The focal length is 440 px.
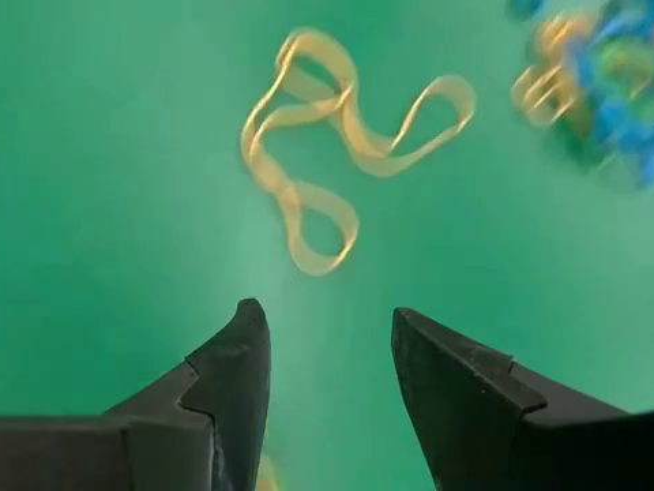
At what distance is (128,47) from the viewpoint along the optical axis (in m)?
0.21

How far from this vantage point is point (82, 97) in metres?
0.19

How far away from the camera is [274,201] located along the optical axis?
21.8cm

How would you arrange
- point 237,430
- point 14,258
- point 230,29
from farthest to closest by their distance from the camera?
point 230,29, point 14,258, point 237,430

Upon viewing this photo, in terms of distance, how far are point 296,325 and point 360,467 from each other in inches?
2.86

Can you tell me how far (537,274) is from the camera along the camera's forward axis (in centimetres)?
27.1

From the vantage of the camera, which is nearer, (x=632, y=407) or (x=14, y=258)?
(x=14, y=258)

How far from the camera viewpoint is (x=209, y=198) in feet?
0.68

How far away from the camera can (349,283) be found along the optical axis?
22.5 centimetres

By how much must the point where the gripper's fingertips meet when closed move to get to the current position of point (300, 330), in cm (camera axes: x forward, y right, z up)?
(10.1, -1.6, -2.1)

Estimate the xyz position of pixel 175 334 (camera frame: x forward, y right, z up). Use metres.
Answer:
(0.189, -0.067, -0.039)

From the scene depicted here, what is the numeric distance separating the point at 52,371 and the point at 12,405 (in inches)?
0.71

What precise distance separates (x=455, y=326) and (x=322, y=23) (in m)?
0.18

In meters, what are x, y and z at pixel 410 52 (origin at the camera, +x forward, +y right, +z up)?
(0.270, 0.050, 0.116)

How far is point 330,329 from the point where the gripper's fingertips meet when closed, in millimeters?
109

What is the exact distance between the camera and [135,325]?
18.4 centimetres

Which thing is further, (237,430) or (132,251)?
(132,251)

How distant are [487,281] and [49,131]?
235mm

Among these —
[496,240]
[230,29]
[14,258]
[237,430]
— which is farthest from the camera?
[496,240]

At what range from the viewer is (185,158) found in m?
0.21

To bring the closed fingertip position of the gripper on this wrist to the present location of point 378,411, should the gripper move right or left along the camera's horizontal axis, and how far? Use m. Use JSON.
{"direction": "right", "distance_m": 0.022}

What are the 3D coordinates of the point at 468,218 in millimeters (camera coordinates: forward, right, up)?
(260, 80, 15)

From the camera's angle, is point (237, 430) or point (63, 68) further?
point (63, 68)

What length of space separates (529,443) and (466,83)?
26.3 cm

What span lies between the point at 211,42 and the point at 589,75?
0.801 ft

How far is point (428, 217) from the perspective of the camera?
9.86 inches

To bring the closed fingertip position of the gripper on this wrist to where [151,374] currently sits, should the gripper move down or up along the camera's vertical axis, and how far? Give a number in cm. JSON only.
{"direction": "down", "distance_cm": 3.6}
